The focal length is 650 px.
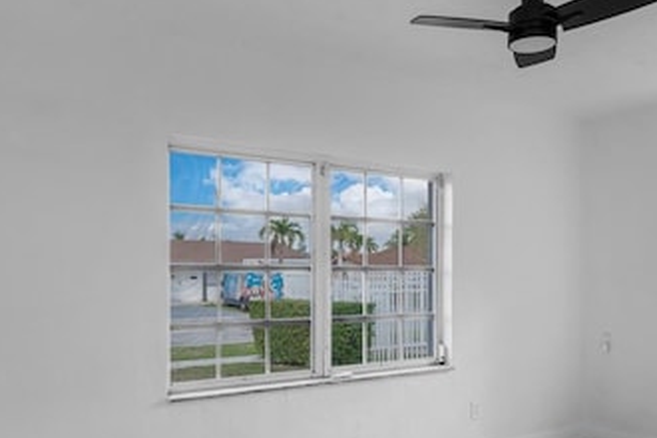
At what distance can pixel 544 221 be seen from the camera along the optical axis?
5.12 metres

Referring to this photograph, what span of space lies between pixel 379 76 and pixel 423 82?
0.36 metres

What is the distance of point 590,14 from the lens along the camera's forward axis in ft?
8.65

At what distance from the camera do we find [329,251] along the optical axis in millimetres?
4038

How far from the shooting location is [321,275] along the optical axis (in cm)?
400

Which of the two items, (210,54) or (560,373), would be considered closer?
(210,54)

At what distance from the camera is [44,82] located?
10.5 ft

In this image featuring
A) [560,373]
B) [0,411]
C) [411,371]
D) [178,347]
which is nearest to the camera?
[0,411]

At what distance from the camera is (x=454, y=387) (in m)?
4.48

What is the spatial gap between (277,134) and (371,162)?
70cm

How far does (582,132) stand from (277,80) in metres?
2.85

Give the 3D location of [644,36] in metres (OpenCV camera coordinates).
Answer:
(1.72, -0.98, 3.58)

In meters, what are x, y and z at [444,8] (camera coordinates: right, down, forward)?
(0.58, -1.03, 3.30)

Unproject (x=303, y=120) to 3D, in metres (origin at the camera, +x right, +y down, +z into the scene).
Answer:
(-0.14, -0.58, 3.95)

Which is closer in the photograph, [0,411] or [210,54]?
[0,411]

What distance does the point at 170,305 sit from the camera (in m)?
3.48

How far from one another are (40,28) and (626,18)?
9.40 feet

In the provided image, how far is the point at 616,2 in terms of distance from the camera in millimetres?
2533

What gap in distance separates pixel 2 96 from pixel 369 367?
8.39 feet

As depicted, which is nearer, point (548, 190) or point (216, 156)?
point (216, 156)

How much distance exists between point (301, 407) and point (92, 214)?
1600mm

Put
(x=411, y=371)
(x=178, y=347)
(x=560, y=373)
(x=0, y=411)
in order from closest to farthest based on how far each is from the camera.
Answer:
(x=0, y=411)
(x=178, y=347)
(x=411, y=371)
(x=560, y=373)

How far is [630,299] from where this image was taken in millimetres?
4973
